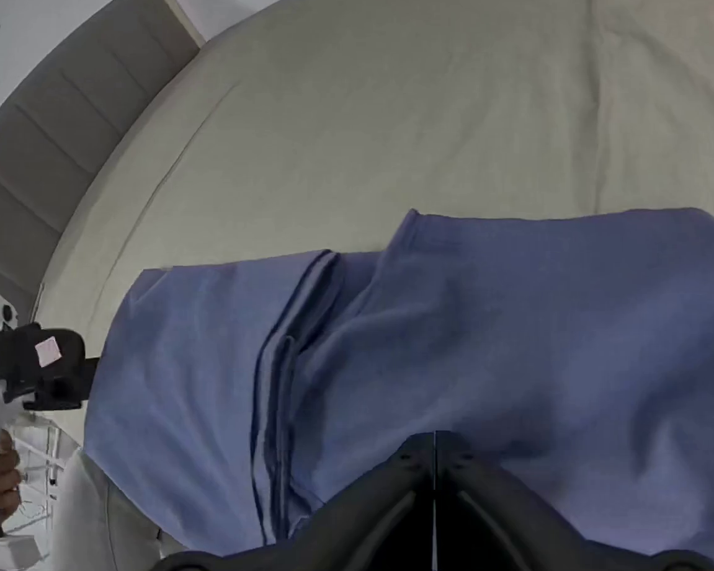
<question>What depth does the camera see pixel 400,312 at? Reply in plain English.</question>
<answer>Looks like 176 mm.</answer>
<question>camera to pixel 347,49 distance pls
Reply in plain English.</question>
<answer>It's 380 mm away.</answer>
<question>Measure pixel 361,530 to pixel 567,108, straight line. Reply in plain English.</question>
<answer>Approximately 263 mm.</answer>
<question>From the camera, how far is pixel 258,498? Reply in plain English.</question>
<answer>Somewhere near 163 mm.</answer>
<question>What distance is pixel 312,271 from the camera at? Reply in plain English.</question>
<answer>Its depth is about 202 mm.</answer>
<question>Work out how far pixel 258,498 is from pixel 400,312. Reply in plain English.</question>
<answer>Straight line: 126 mm.</answer>
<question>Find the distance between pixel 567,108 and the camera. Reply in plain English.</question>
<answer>The depth is 195 mm.</answer>
